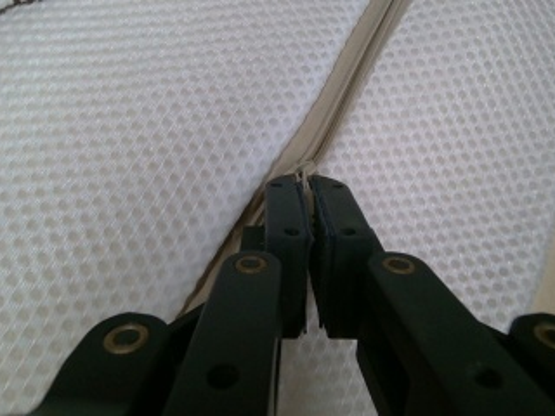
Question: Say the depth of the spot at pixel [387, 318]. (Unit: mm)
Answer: approx. 63mm

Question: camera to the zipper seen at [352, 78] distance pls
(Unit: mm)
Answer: approx. 122mm

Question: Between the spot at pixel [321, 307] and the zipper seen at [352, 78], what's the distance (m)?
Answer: approx. 0.076m

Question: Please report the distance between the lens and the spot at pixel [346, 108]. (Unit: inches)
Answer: approx. 4.7in

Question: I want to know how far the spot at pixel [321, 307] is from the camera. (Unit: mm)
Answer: approx. 83mm

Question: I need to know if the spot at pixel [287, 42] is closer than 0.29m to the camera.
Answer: yep

